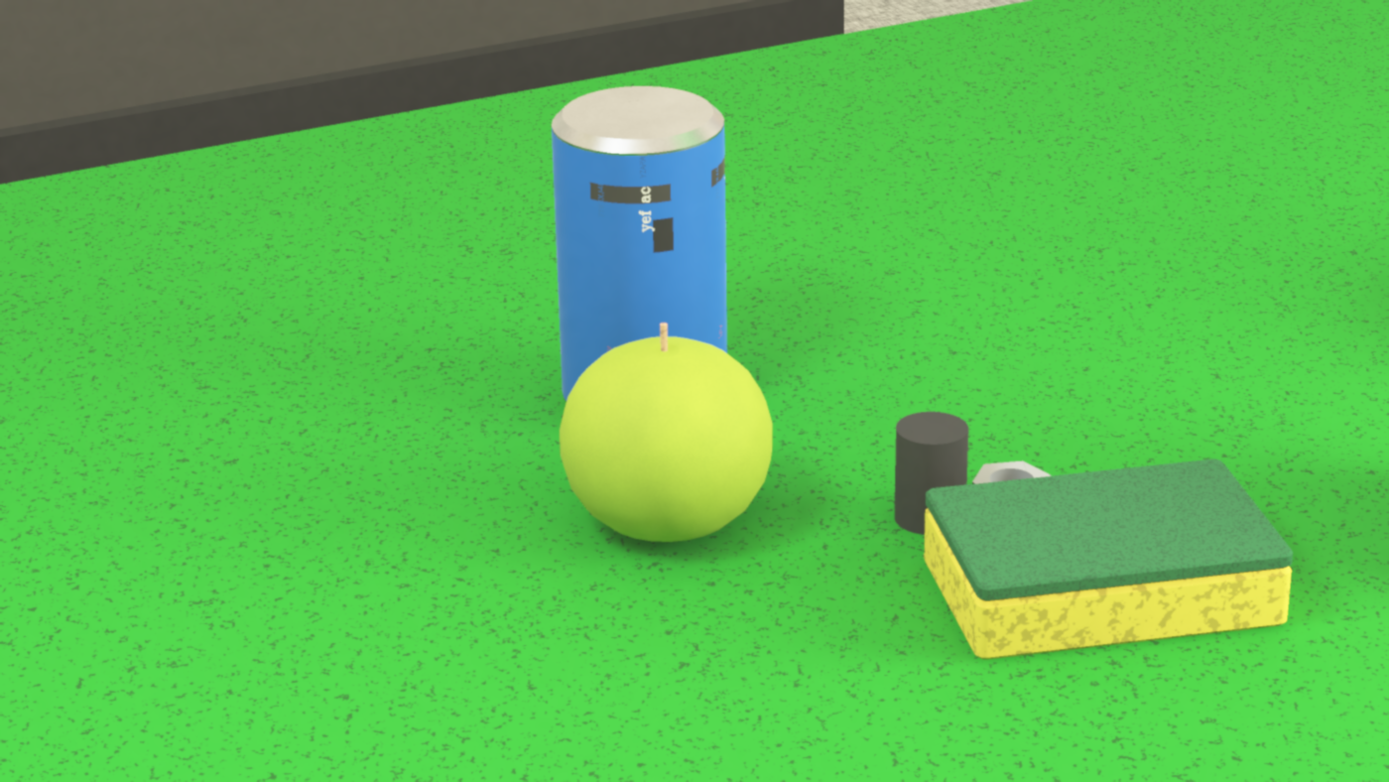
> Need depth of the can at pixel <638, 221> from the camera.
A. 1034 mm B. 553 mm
A
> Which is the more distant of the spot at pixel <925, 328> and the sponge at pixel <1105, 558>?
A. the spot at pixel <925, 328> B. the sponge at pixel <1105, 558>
A
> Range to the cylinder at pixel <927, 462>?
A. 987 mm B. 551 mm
A
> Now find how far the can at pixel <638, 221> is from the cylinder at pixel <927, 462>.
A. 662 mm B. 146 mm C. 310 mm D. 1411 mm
B
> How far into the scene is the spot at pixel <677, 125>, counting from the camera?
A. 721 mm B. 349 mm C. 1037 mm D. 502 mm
C
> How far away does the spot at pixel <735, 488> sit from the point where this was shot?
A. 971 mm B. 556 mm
A
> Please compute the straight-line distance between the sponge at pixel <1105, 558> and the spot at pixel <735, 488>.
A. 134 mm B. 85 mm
A
